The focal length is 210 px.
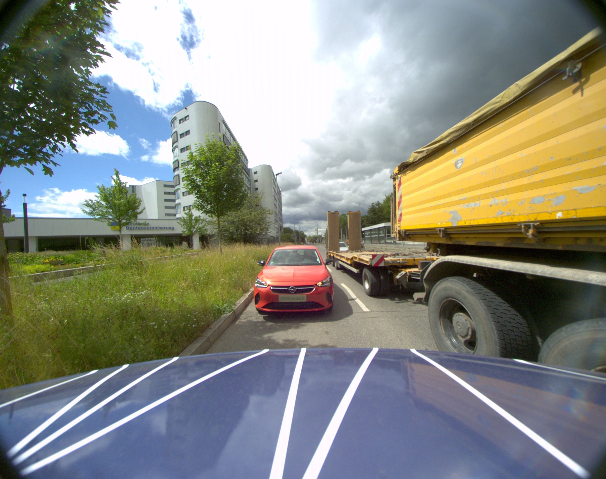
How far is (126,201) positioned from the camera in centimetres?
1670

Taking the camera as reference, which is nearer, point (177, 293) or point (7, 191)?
point (177, 293)

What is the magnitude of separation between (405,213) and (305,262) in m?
3.42

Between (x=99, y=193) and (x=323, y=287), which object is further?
(x=99, y=193)

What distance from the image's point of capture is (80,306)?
4.51 m

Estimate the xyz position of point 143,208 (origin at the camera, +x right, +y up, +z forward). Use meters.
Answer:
(-12.73, 2.68, 16.87)

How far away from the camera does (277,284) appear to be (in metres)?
4.27

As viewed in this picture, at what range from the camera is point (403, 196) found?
328 cm

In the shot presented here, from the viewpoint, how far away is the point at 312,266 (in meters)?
6.08

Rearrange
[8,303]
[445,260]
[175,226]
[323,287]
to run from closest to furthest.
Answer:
1. [445,260]
2. [323,287]
3. [8,303]
4. [175,226]

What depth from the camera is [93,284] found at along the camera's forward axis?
6021 millimetres

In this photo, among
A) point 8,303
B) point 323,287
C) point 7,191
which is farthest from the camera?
point 7,191

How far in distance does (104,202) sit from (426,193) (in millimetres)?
21028

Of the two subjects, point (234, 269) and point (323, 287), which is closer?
point (323, 287)

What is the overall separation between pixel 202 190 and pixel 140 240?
38.3 m

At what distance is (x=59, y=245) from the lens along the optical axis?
150ft

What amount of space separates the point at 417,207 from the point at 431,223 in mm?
386

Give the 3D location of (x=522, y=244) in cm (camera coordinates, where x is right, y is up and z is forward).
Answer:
(164, -2, 159)

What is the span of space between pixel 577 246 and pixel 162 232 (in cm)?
4226

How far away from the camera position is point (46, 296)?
202 inches

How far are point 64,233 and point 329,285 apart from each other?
137ft

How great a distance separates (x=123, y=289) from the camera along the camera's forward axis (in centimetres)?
527

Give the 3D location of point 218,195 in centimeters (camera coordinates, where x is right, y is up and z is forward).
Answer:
(-412, 221, 1025)
